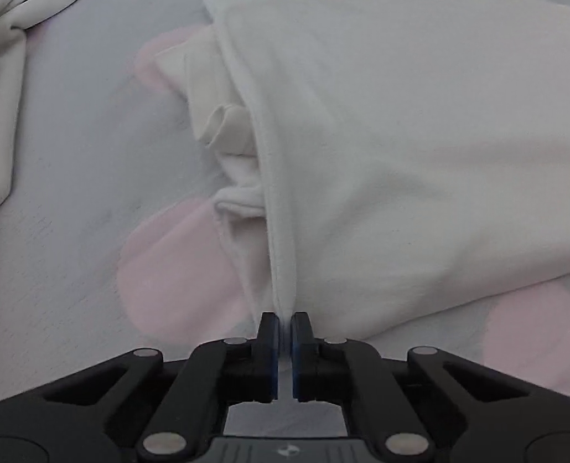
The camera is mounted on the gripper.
[request] The bed at column 74, row 199 is how far from the camera? Answer in a sentence.
[reply] The picture puts the bed at column 74, row 199 at a depth of 19.8cm.
[request] I want the depth gap: how far behind the spot at column 330, row 392 is the spot at column 242, row 35? Answer in a sentence.
[reply] The front-to-back separation from the spot at column 330, row 392 back to the spot at column 242, row 35 is 12.6cm.
[request] Say which is more distant from the camera: the spot at column 64, row 300 or the spot at column 314, row 71. Answer in a sentence.
[reply] Comparing the spot at column 314, row 71 and the spot at column 64, row 300, the more distant object is the spot at column 314, row 71.
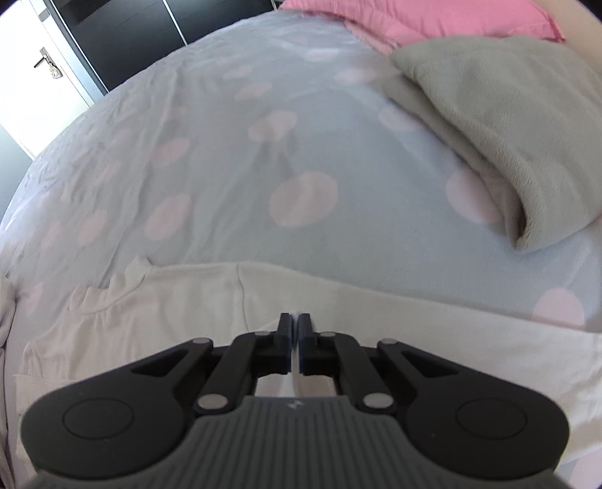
[request] The grey blanket at column 508, row 124 is how far from the camera? Answer in a sentence.
[reply] The picture puts the grey blanket at column 508, row 124 at a depth of 19.4cm.
[request] I want the depth gap: how far behind the spot at column 465, row 83 is the spot at column 98, row 85? Answer in a sentence.
[reply] The front-to-back separation from the spot at column 465, row 83 back to the spot at column 98, row 85 is 125.7cm.
[request] Say which is more distant from the camera: the spot at column 429, row 319 or the spot at column 213, row 187. Answer in a sentence.
[reply] Comparing the spot at column 213, row 187 and the spot at column 429, row 319, the more distant object is the spot at column 213, row 187.
